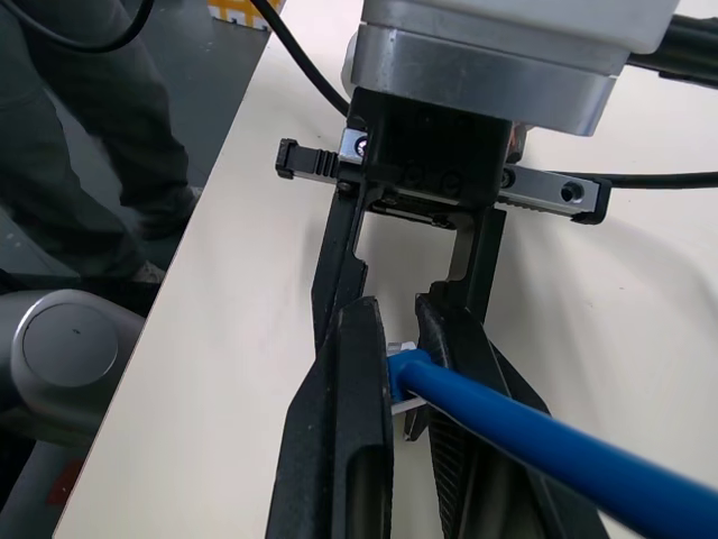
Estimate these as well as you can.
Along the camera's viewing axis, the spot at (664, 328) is 17 cm out.
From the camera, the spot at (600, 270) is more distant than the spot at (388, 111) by 8 cm.
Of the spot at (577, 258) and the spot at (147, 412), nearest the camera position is the spot at (147, 412).
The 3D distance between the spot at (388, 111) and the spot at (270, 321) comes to 9 cm.
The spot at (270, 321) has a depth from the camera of 17 cm.
